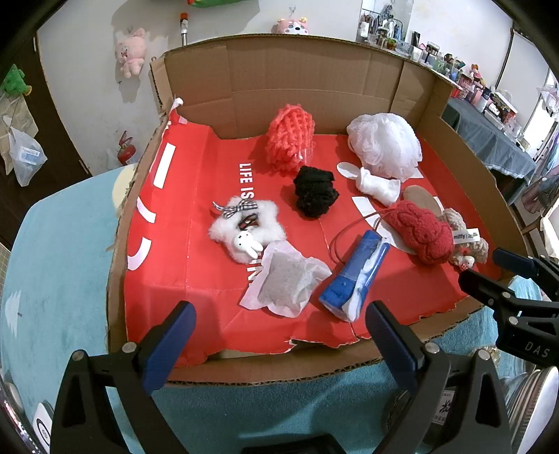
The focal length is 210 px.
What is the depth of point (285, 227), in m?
0.186
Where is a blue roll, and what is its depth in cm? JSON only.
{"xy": [353, 279], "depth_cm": 14.3}
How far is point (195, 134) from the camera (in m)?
0.211
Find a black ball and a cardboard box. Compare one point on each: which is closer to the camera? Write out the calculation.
Black ball: at (314, 195), depth ≈ 17.5 cm
Cardboard box: at (304, 87), depth ≈ 20.3 cm
Comparison: 17.5 < 20.3
Closer to the camera: black ball
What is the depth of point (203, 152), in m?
0.205
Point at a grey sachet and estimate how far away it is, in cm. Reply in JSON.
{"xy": [287, 283], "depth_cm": 14.5}
